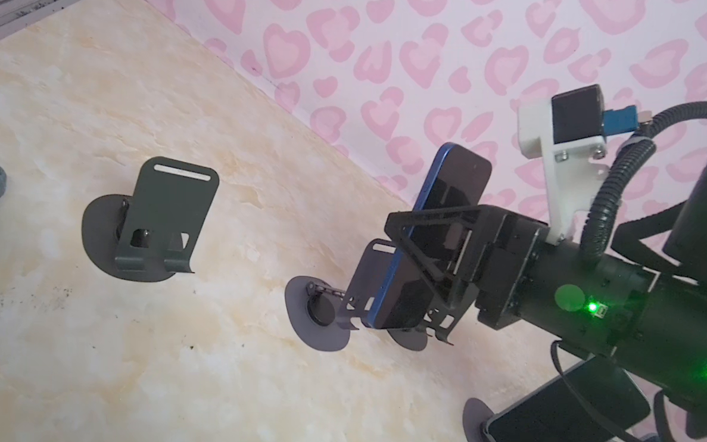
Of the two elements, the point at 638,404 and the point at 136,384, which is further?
the point at 638,404

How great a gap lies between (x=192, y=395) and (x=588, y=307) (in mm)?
267

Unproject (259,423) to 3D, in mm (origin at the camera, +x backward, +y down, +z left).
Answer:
(-300, 151, 76)

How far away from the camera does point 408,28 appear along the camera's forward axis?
1.970ft

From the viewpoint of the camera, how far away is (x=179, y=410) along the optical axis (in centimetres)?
26.5

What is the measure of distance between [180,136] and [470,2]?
419 millimetres

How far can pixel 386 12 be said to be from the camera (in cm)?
59.0

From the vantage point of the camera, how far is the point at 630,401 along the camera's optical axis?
424 mm

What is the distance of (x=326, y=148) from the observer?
64.6 centimetres

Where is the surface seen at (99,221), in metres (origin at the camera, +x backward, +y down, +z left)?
(-0.306, 0.000, 0.209)

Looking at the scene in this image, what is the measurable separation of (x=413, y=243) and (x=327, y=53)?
0.411 metres

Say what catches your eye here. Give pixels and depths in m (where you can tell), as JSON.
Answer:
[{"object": "dark phone stand", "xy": [360, 290]}, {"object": "empty stand", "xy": [160, 227], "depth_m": 0.280}]

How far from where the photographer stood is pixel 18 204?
0.888 feet

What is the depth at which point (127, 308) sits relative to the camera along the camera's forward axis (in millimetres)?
281

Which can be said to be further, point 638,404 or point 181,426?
point 638,404

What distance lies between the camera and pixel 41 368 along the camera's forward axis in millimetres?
222

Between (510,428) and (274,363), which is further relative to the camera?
(510,428)

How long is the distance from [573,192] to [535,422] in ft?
0.887
